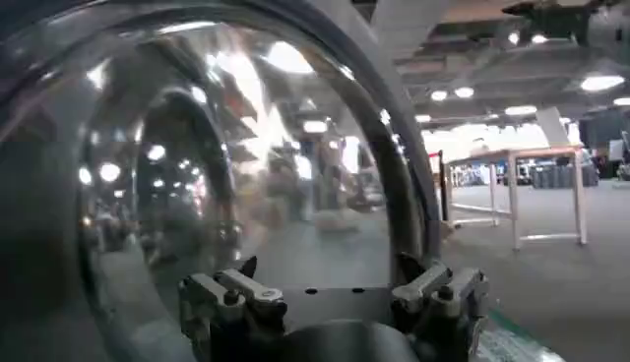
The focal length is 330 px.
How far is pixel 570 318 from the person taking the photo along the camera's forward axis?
142.4 cm

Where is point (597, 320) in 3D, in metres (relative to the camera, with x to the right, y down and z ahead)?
(1.200, 0.576, 1.379)

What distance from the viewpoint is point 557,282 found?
6.038ft

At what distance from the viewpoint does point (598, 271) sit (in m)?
1.92

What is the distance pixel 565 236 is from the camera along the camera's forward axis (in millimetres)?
2724

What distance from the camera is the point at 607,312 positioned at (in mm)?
1434

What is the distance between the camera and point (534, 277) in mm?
1978

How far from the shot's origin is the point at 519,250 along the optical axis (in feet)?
8.58

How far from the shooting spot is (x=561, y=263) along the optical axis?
2.17 meters
